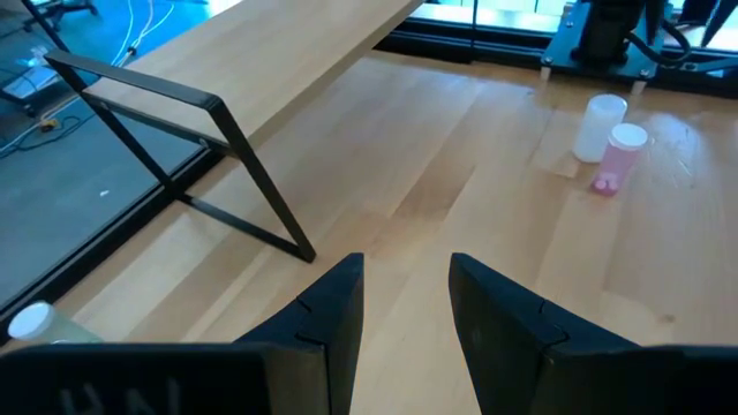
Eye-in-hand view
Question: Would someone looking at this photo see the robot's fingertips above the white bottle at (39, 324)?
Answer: Yes.

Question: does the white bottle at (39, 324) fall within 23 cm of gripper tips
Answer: No.

